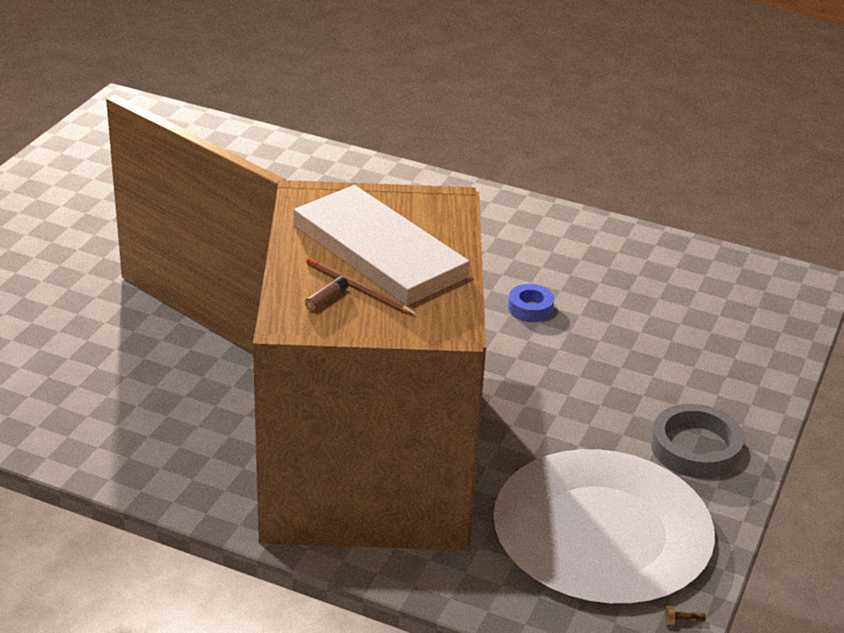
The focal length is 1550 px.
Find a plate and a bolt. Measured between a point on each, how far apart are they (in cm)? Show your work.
Plate: pixel (604, 526), depth ≈ 163.8 cm
Bolt: pixel (682, 616), depth ≈ 152.6 cm
Difference in the image plane ≈ 9.7 cm
Depth difference = 163.8 - 152.6 = 11.2 cm
Straight-line distance = sqrt(difference in the image plane^2 + depth difference^2) = sqrt(9.7^2 + 11.2^2) = 14.8 cm
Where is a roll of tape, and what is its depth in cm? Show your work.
Pixel: (532, 296)
Opposite edges: (508, 300), (553, 305)
Span in the image = sqrt((553 - 508)^2 + (305 - 300)^2) = 45 px
Physical span ≈ 5.7 cm
Distance from the camera = focal length * physical span / span in the image = 1550 * 5.7 / 45 = 196.3 cm
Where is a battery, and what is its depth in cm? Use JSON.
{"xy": [326, 293], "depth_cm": 149.8}
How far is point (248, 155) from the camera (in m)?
2.240
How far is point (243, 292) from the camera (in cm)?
181.3
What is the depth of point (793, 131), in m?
4.132
